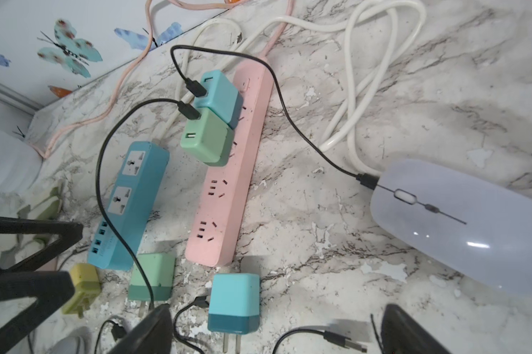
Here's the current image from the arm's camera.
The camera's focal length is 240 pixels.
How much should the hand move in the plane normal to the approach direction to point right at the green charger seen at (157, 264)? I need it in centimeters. To center the green charger seen at (157, 264) on the tool axis, the gripper moves 12.1 cm left and 9.7 cm down.
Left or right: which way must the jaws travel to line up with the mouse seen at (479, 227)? Hmm, right.
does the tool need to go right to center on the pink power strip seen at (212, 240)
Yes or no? no
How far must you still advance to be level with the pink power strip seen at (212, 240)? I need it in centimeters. Around 12.3 cm forward.
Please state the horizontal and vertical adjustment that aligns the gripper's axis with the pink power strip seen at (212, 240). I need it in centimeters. Move the gripper 5.7 cm left and 6.1 cm down.
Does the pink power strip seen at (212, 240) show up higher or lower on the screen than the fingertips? In the image, the pink power strip seen at (212, 240) appears higher than the fingertips.
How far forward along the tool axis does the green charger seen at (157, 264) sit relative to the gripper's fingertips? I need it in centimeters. Estimated 13.0 cm.
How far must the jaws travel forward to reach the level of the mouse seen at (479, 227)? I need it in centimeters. Something like 6.3 cm.
